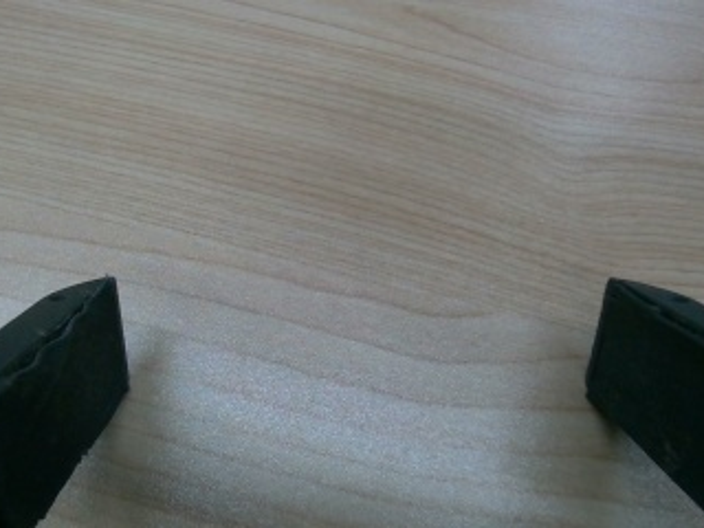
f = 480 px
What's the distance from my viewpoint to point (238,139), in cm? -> Approximately 12.1 centimetres.
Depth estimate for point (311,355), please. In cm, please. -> Approximately 9.7 centimetres.
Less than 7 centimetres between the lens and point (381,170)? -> No.
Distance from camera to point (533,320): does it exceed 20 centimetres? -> No.
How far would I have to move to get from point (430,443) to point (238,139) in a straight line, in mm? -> Approximately 85 millimetres.
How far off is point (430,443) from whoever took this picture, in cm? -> Approximately 9.1 centimetres.
